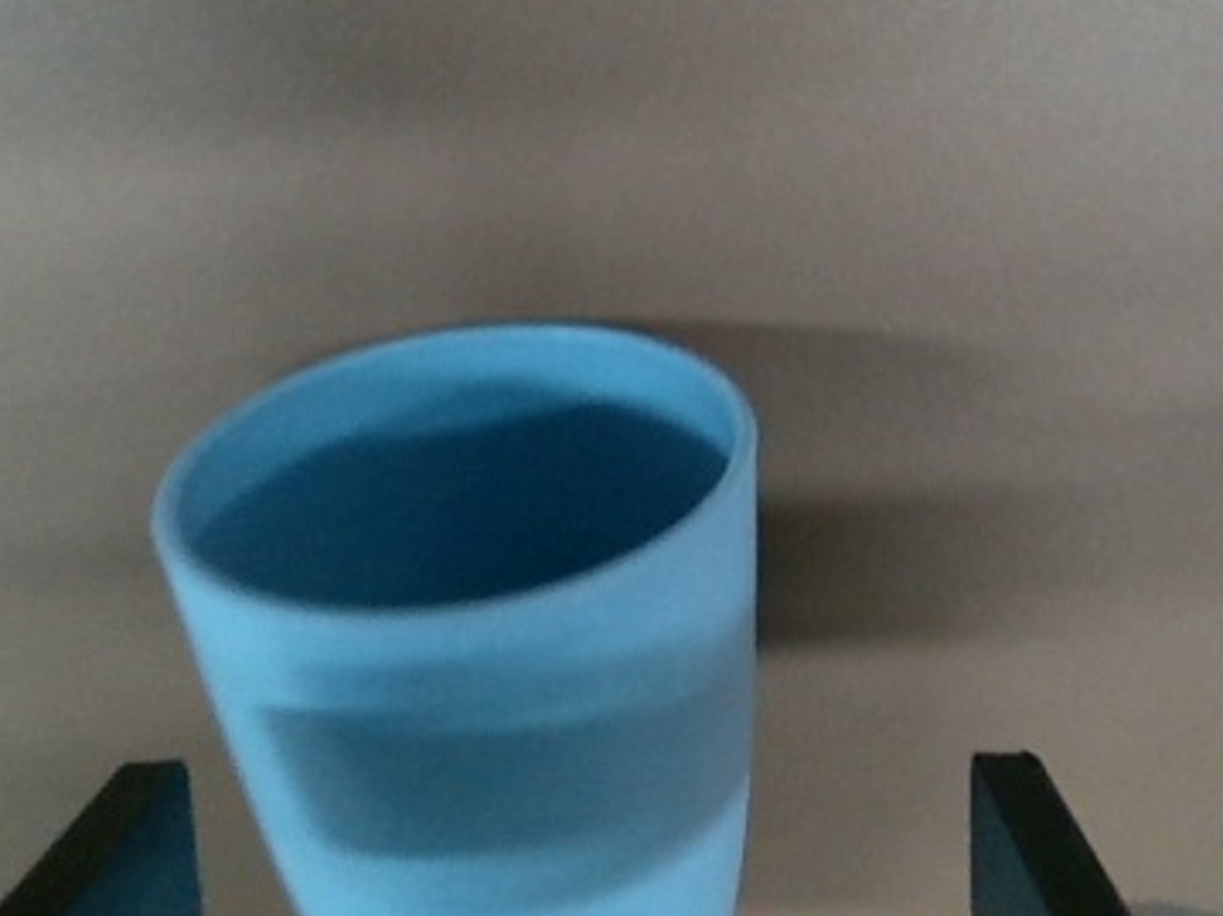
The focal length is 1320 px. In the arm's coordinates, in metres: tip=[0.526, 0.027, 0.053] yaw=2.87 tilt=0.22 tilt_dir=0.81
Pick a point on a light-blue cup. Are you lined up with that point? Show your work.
Light-blue cup: at (465, 553)
Spot straight below the gripper: (585, 784)
Offset right in the picture ≈ -0.027 m
Offset up in the picture ≈ 0.004 m
Picture right, in the arm's axes = (cos(yaw), sin(yaw)) = (cos(2.87), sin(2.87)) = (-0.963, 0.268)
Picture up, in the arm's axes = (-sin(yaw), cos(yaw)) = (-0.268, -0.963)
Move = offset right × picture right + offset up × picture up = -0.027 × (-0.963, 0.268) + 0.004 × (-0.268, -0.963) = (0.025, -0.011) m
Goal = tip + move = (0.526, 0.027) + (0.025, -0.011) = (0.551, 0.016) m
Distance to move = √(0.025² + (-0.011)²) = 0.027 m
Lined up (within 0.02 m)? 0.027 ≥ 0.02, so no
